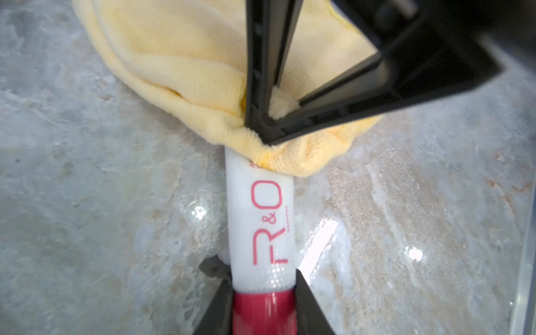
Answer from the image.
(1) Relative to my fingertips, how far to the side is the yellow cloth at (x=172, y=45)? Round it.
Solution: 5cm to the left.
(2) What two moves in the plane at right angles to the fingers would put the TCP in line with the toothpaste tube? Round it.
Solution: 0cm to the left, then 4cm up.
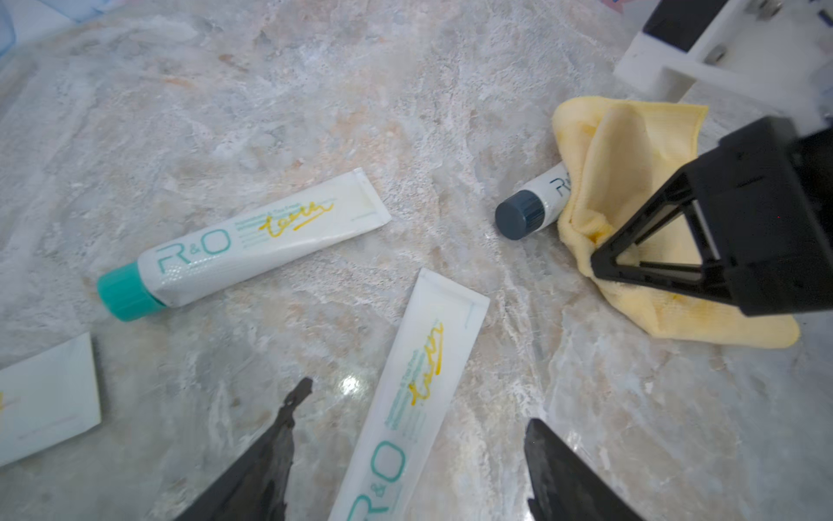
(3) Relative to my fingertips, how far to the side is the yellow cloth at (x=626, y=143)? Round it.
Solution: 14cm to the right.
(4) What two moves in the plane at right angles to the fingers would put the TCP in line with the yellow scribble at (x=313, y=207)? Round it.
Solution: 6cm to the left, then 3cm up.
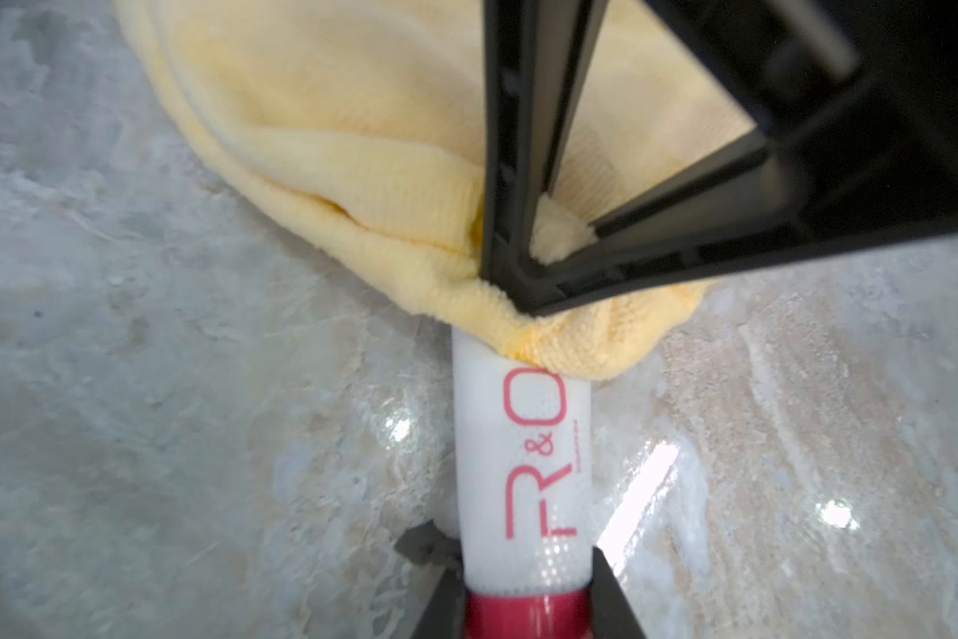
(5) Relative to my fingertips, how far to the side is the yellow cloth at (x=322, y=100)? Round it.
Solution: 5cm to the left.
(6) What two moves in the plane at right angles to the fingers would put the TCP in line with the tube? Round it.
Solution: 0cm to the left, then 4cm up.
